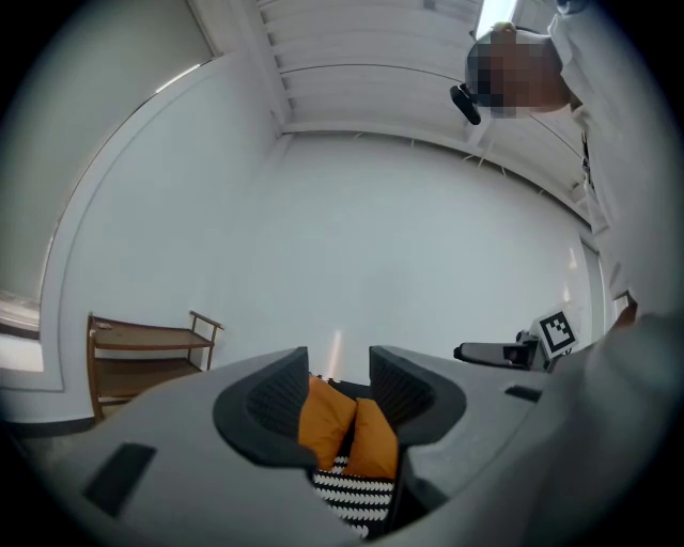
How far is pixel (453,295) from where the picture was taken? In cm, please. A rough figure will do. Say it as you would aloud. Ninety-four centimetres.
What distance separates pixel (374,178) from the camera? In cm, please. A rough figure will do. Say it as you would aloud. One hundred twenty-eight centimetres.
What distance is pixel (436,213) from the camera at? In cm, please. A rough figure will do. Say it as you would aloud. One hundred fourteen centimetres.
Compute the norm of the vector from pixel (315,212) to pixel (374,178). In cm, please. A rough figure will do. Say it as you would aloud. Sixty centimetres.
